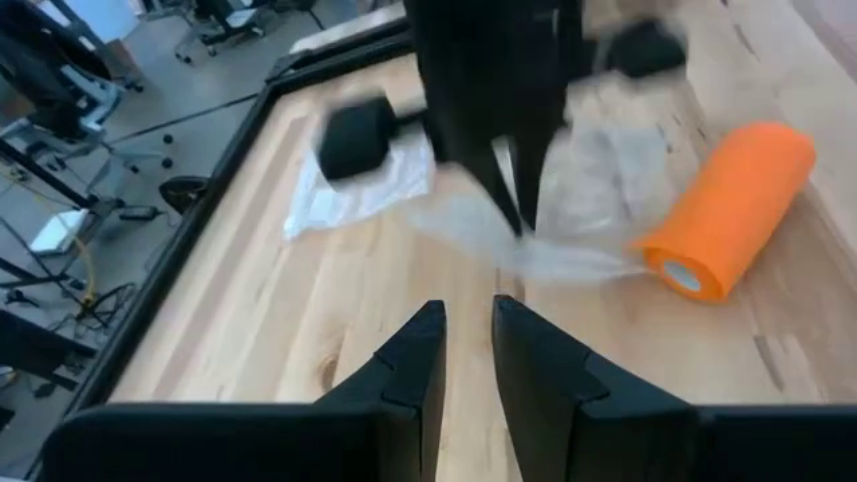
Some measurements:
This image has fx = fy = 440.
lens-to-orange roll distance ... 22 cm.
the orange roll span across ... 5 cm.
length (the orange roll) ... 11 cm.
